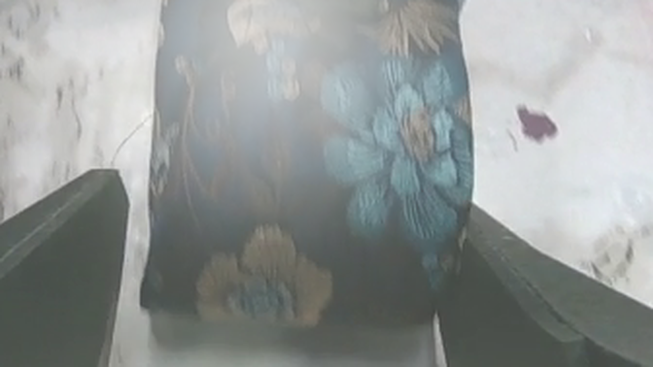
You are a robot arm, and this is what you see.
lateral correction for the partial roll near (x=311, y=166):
Right 9 mm
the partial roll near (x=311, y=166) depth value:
121 mm
